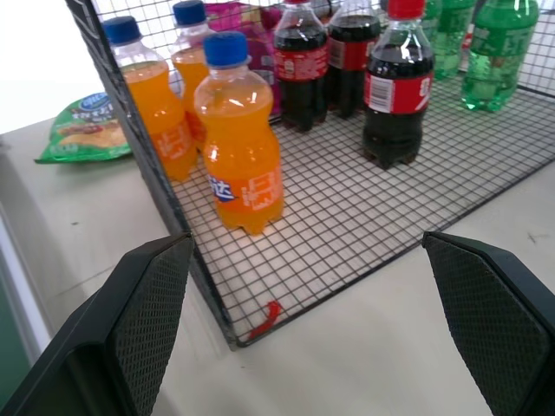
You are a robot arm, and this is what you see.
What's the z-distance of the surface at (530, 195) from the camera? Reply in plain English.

It's 30.5 cm away.

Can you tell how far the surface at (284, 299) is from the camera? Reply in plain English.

Approximately 25.3 cm.

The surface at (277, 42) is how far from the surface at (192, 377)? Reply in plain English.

32.5 cm

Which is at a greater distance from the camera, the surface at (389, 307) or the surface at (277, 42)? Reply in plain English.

The surface at (277, 42) is further away.

